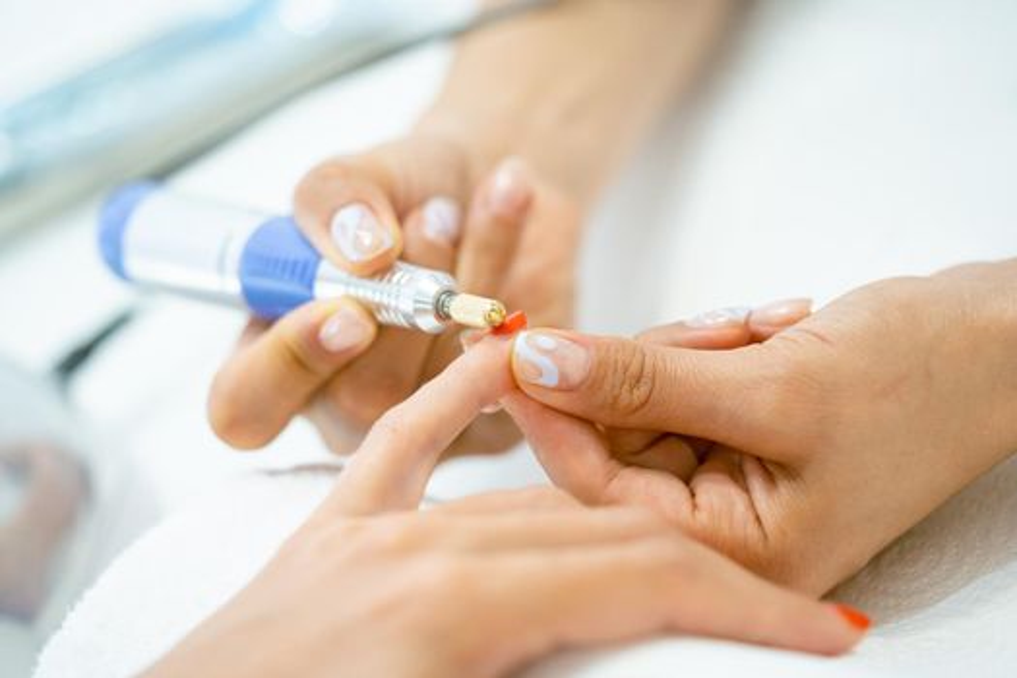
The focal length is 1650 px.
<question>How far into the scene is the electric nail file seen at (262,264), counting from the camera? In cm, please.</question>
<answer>49.1 cm</answer>
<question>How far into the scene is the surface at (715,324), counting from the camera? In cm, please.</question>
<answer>45.1 cm</answer>
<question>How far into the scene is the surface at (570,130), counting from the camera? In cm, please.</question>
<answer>66.7 cm</answer>
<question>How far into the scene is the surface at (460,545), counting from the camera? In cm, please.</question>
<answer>36.8 cm</answer>
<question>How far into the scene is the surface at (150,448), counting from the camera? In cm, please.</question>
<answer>59.3 cm</answer>
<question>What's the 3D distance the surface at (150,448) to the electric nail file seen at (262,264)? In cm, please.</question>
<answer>13.1 cm</answer>
